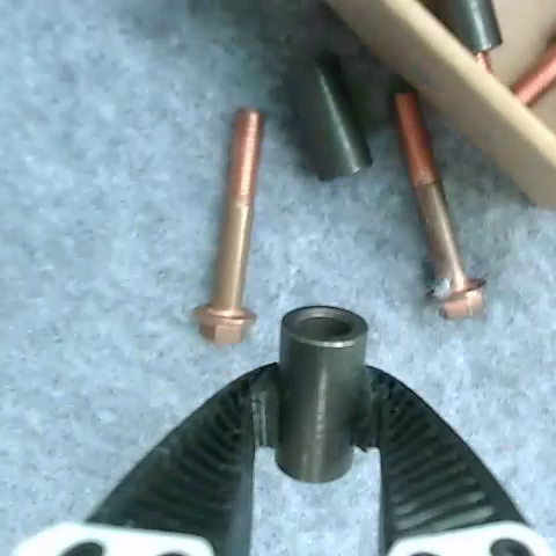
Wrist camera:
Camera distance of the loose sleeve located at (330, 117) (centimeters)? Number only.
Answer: 15.2
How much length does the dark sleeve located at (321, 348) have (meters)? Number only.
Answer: 0.038
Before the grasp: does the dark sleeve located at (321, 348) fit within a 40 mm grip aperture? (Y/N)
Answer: Y
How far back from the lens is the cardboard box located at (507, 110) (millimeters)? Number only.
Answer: 118
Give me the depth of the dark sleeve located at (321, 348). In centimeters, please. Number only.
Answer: 10.5
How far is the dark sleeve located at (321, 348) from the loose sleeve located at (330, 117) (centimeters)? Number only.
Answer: 7.7
